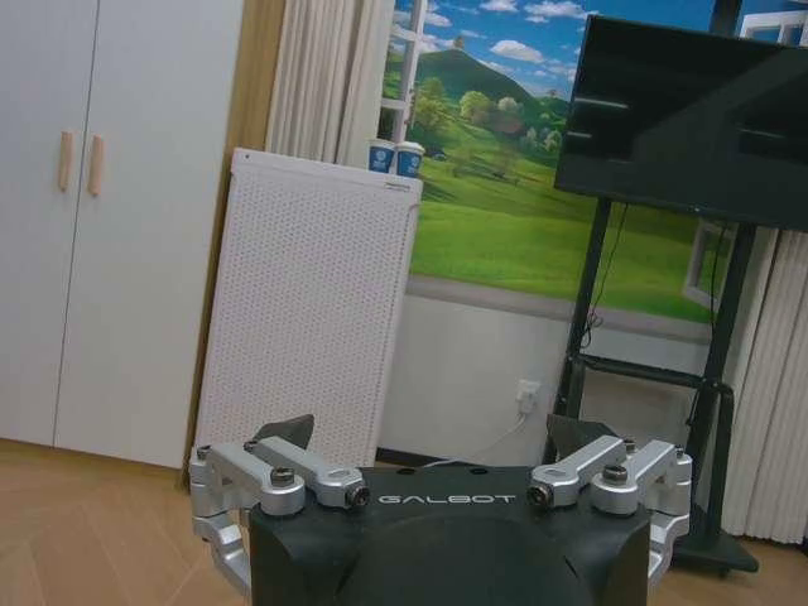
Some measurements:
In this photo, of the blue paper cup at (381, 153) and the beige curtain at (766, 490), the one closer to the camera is the blue paper cup.
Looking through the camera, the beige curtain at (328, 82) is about 173 cm away.
